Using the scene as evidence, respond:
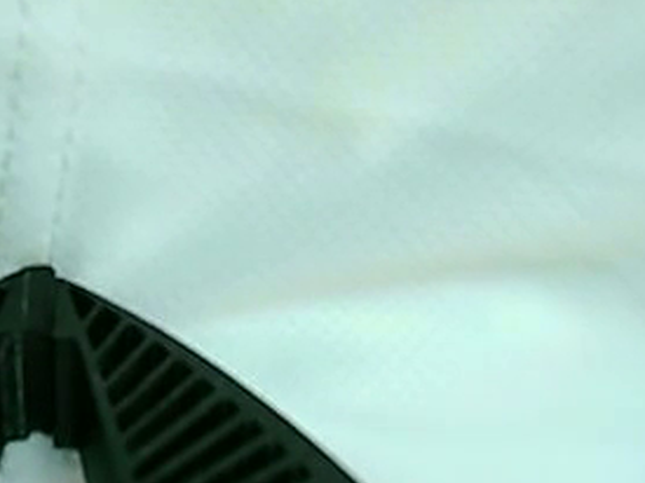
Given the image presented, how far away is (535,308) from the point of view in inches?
6.45

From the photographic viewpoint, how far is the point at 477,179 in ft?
0.502

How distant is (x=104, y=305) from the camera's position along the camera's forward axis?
0.122m

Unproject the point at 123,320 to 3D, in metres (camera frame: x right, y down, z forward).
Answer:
(-0.022, 0.009, 0.119)

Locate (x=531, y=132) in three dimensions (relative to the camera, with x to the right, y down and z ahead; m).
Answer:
(0.028, -0.015, 0.153)

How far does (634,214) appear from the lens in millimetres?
162

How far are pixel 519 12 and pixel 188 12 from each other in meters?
0.046

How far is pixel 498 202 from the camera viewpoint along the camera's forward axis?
0.155m

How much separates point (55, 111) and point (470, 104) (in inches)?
2.22

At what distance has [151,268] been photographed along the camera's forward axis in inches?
5.53

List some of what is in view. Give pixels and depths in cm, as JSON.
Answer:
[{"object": "white shirt", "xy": [399, 52], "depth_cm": 14.5}]

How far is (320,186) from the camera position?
146 mm

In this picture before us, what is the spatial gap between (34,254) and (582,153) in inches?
3.03

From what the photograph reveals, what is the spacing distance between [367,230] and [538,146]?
2.6cm

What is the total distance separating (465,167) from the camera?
0.498ft
